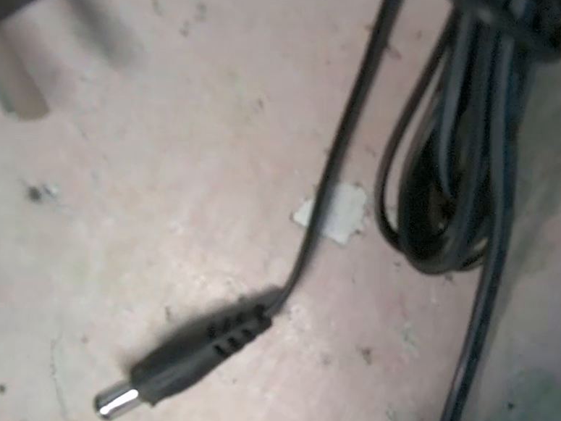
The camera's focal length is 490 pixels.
Prompt: Please give distance of pixel column 301, row 167 from pixel column 371, row 97. Report lengths in millimeters.
Response: around 16 mm

Prompt: Depth to pixel column 486, row 291, please. Report lengths in millimeters.
Response: around 74 mm

Prompt: Estimate the camera's range to pixel column 281, row 381. Report lengths in millimeters.
Response: around 95 mm

Prompt: How far does the camera sit from pixel column 371, row 97, in millimeters?
Response: around 78 mm

Prompt: How far is pixel column 353, row 329 from me, looking through this camera, in millimeters?
Response: around 88 mm

Prompt: Estimate depth: pixel column 441, row 343. Report lengths in millimeters.
Response: around 83 mm

